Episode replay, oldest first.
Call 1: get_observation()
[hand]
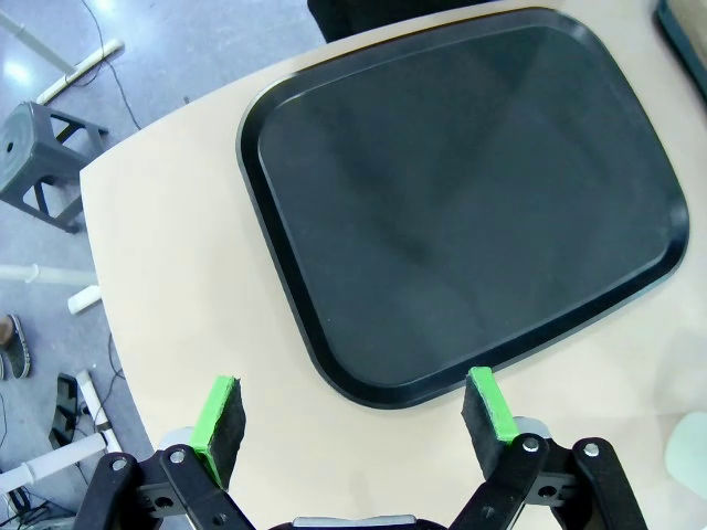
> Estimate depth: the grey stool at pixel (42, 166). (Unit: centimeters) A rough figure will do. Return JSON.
{"result_cm": 92}
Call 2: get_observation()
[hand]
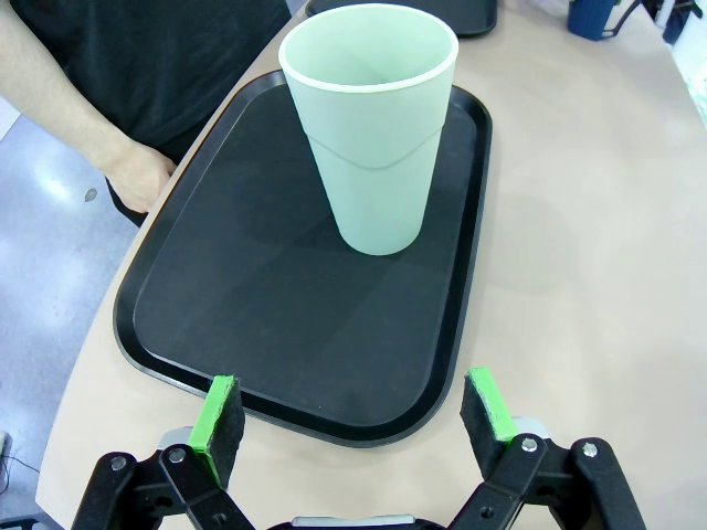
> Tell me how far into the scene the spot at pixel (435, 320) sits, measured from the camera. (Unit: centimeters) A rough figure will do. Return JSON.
{"result_cm": 27}
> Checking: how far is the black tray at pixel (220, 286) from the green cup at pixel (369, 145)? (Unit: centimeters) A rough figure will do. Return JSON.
{"result_cm": 17}
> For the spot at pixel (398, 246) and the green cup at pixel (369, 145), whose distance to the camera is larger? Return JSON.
{"result": "spot at pixel (398, 246)"}
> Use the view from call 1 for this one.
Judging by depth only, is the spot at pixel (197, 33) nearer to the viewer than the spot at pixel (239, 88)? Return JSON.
{"result": false}
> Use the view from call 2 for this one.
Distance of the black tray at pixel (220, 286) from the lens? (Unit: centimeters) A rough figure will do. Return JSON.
{"result_cm": 30}
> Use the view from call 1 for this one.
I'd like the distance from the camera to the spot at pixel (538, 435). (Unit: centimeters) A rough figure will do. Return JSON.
{"result_cm": 9}
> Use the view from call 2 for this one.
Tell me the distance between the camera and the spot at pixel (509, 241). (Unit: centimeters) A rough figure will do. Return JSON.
{"result_cm": 30}
